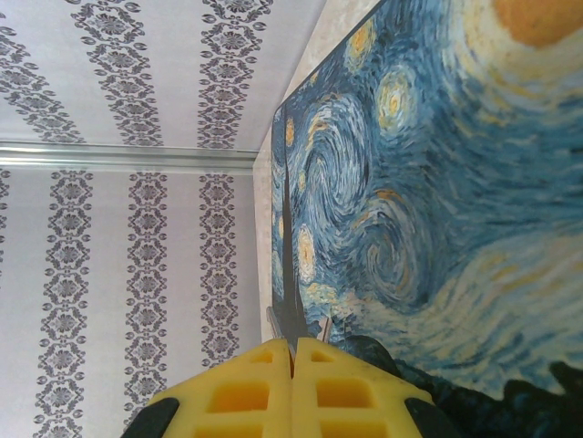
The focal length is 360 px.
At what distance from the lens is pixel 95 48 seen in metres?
0.422

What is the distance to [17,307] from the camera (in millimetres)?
607

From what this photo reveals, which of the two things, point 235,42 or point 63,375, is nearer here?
point 235,42

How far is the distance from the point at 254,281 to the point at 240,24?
0.469 meters

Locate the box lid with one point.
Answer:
(428, 182)

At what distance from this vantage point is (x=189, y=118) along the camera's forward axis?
0.598 m

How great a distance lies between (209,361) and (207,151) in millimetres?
406

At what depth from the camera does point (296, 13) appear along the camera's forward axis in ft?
1.263

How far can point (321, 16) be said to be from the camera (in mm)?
331

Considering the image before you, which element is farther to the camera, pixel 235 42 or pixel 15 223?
pixel 15 223

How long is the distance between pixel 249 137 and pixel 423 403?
25.83 inches

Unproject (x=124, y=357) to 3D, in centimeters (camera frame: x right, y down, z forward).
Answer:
(-29.9, 24.0, 63.5)

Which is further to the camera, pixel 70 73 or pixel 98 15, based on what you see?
pixel 70 73

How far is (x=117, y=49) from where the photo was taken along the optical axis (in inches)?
16.75

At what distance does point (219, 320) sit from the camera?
690 mm

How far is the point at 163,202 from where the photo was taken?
70.8 centimetres

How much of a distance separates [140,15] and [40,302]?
1.684 ft

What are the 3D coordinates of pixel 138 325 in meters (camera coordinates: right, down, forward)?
(-0.279, 0.187, 0.652)
